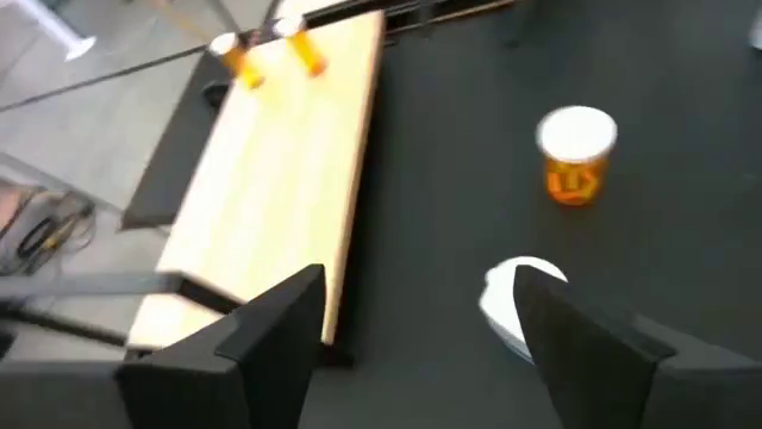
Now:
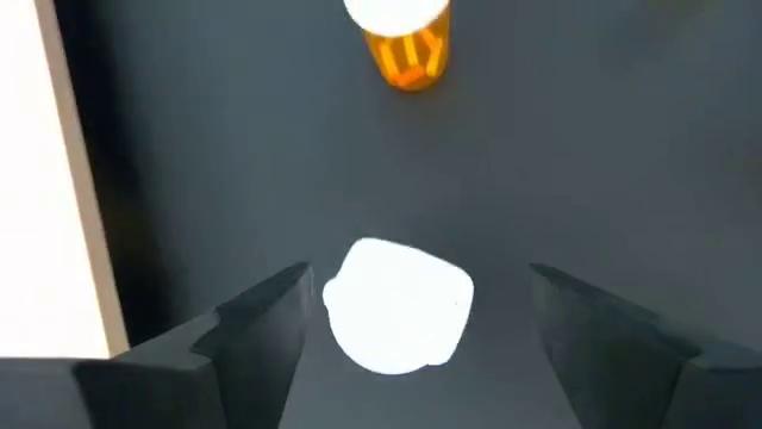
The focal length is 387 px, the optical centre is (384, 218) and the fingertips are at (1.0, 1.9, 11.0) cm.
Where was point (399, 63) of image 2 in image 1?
[563, 186]
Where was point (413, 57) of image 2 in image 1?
[574, 185]
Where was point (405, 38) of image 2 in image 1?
[571, 172]
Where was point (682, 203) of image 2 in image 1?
out of view
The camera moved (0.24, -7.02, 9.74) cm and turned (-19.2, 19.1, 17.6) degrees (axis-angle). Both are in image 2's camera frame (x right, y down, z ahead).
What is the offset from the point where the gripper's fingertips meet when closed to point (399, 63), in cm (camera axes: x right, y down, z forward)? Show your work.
In image 1: (563, 186)
Lens distortion: small
Corrected for the turn = (563, 186) rotated by (19.2, -19.1, -17.6) degrees = (396, 21)
Parallax in y = 21 - 63 = -42 px
Pixels from centre = 21 - 218 = -197 px
Depth = (focal length * move down - pixels from centre * move ahead) / parallax = (387 * (-7.02) - (-197) * 9.74) / (-42) = (-2716.74 - (-1918.78)) / (-42) = -797.96 / (-42) = 19.0 cm
Right of the camera = (x - centre x) * depth / focal length = (399 - 384) * 19.0 / 387 = 0.7 cm
Down from the camera = (y - centre y) * depth / focal length = (63 - 218) * 19.0 / 387 = -7.6 cm
Offset = (right, down, depth) - fingertips = (0.7, -7.6, 19.0) - (1.0, 1.9, 11.0) = (-0.3, -9.5, 8.0) cm
Between the fingers? no
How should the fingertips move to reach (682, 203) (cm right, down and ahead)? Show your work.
In image 1: out of view, so can't triangulate
Estimated depth: about 18.4 cm
Right of the camera: about 14.4 cm
Down from the camera: about -0.7 cm
Offset = (right, down, depth) - fingertips = (14.4, -0.7, 18.4) - (1.0, 1.9, 11.0) = (13.4, -2.6, 7.4) cm
Between the fingers? no
